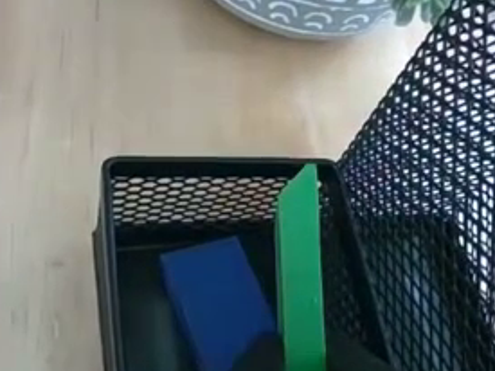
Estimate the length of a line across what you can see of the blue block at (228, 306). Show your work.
True size ≈ 2.1 cm
Opposite edges: (179, 323), (263, 295)
Size in pixels = √((263 − 179)² + (323 − 295)²) = 89 px
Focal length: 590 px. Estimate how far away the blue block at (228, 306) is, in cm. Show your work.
Distance from the camera = focal length × true size / size in pixels = 590 × 2.1 / 89 = 13.9 cm
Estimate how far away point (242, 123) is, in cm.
17.8
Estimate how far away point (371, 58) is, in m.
0.205
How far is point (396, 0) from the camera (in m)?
0.138
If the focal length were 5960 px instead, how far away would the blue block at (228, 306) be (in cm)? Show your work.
Distance from the camera = focal length × true size / size in pixels = 5960 × 2.1 / 89 = 140.6 cm
